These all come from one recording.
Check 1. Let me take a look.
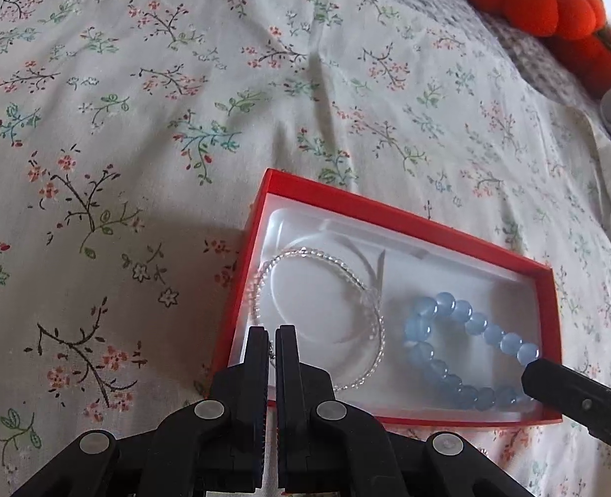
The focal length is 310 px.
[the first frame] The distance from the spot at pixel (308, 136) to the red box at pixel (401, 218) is 10cm.
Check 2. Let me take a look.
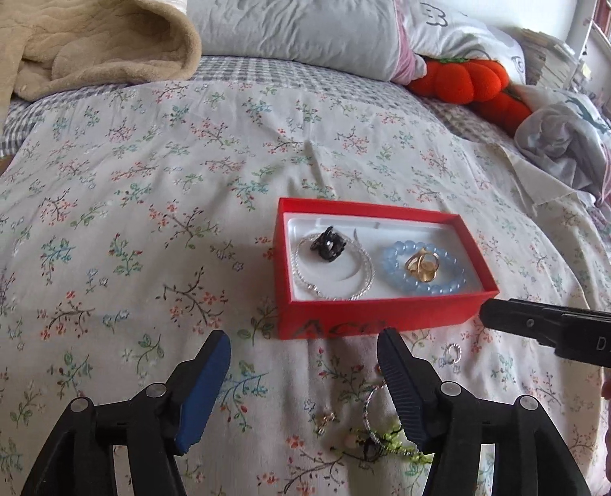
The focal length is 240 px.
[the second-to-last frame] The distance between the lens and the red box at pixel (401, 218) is 17cm.
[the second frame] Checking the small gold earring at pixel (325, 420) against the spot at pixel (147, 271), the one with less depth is the small gold earring at pixel (325, 420).
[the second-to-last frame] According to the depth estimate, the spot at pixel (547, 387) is 13cm from the camera.
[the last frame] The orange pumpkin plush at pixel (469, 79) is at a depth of 59cm.
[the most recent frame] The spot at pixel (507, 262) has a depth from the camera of 31cm.
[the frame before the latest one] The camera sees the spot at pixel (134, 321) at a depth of 15cm.
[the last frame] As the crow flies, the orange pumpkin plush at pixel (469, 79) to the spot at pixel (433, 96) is 13cm.
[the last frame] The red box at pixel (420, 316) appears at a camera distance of 20cm.
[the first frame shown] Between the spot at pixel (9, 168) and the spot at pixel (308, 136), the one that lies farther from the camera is the spot at pixel (308, 136).
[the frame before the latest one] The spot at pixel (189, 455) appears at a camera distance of 6cm.
